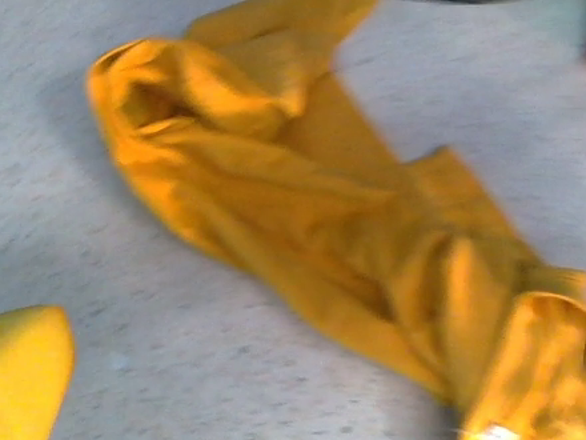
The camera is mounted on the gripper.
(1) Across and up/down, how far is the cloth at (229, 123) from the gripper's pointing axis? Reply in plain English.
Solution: It's 6.4 cm left and 6.7 cm down.
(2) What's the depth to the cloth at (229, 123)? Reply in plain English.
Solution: 33.5 cm, roughly.
